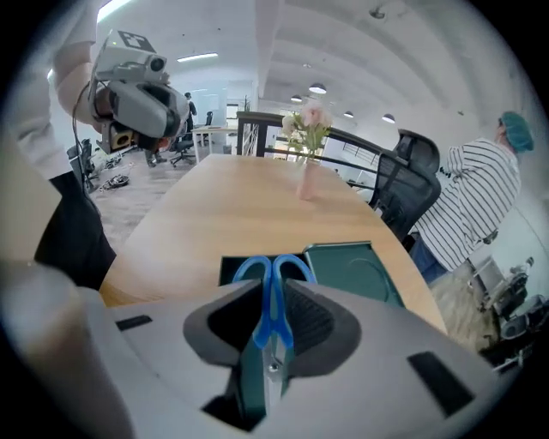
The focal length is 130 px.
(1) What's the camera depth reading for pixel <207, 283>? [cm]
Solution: Estimated at 18.8 centimeters.
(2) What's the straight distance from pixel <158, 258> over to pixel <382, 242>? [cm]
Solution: 58.2 centimeters or so.
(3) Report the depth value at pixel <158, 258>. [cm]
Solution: Somewhere near 19.5 centimeters.
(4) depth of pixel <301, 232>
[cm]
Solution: 31.7 centimeters from the camera.
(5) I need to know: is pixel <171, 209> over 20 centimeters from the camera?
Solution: yes
